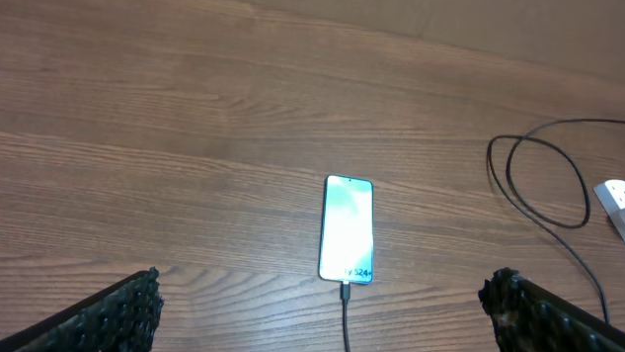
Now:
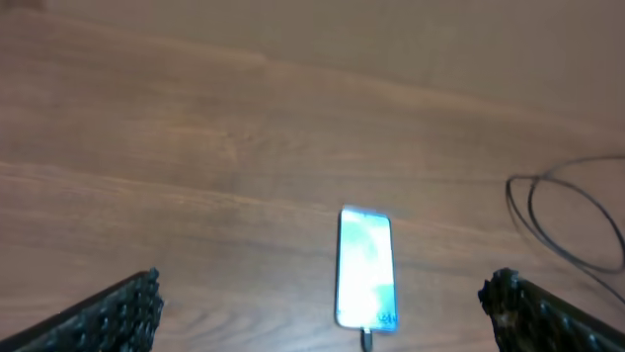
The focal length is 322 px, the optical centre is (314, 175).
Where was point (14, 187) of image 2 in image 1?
[20, 157]
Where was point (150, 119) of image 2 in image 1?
[141, 82]
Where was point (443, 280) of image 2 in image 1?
[417, 237]
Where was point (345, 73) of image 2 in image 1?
[337, 24]
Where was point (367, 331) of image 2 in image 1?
[346, 283]
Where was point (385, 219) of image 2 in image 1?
[368, 183]
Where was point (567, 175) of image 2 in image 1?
[549, 134]
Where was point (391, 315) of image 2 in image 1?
[367, 270]
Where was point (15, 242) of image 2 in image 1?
[31, 210]
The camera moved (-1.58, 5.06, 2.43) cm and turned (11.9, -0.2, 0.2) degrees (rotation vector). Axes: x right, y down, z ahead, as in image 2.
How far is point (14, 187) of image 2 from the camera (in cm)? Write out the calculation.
Same point in image 1: (20, 157)
Lens distortion: small
Corrected for the turn = (20, 157) rotated by (-11.9, 0.2, -0.2) degrees = (19, 225)
Parallax in y = 225 - 187 = 38 px
Pixels from centre = 225 - 175 = 50 px
Depth = (focal length * move down - pixels from centre * move ahead) / parallax = (322 * 5.06 - 50 * 2.43) / 38 = (1629.32 - 121.5) / 38 = 1507.82 / 38 = 39.7 cm
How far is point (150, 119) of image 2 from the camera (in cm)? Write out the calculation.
Same point in image 1: (141, 82)
Lens distortion: small
Corrected for the turn = (141, 82) rotated by (-11.9, 0.2, -0.2) degrees = (149, 152)
Parallax in y = 152 - 119 = 33 px
Pixels from centre = 152 - 175 = -23 px
Depth = (focal length * move down - pixels from centre * move ahead) / parallax = (322 * 5.06 - (-23) * 2.43) / 33 = (1629.32 - (-55.89)) / 33 = 1685.21 / 33 = 51.1 cm
